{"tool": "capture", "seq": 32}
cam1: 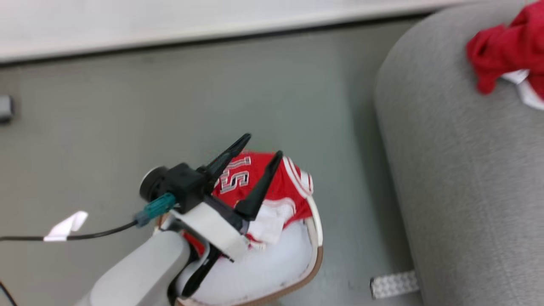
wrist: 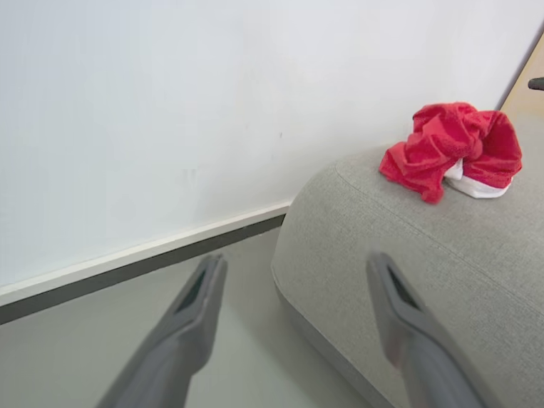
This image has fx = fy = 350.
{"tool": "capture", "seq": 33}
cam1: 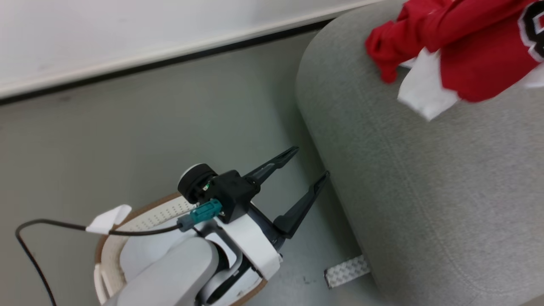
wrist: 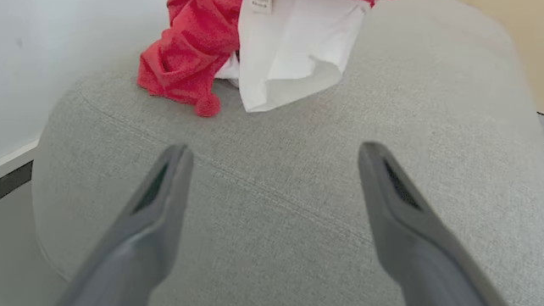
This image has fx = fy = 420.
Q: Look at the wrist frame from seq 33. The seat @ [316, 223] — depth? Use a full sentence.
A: The range from the camera to the seat @ [316, 223] is 35.0 cm.
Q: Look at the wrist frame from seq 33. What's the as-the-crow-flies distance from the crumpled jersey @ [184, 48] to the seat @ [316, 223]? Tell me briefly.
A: The crumpled jersey @ [184, 48] and the seat @ [316, 223] are 19.3 cm apart.
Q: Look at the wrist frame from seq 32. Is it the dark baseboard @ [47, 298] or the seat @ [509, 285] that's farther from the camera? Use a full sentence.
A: Between the dark baseboard @ [47, 298] and the seat @ [509, 285], the object deeper in the scene is the dark baseboard.
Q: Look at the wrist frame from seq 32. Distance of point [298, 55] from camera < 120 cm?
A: yes
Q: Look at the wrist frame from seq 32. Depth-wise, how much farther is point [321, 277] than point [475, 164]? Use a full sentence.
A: Relative to the camera, point [321, 277] is deeper than point [475, 164] by 6.6 cm.
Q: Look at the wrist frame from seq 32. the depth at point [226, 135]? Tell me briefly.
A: The scene depth at point [226, 135] is 65.4 cm.
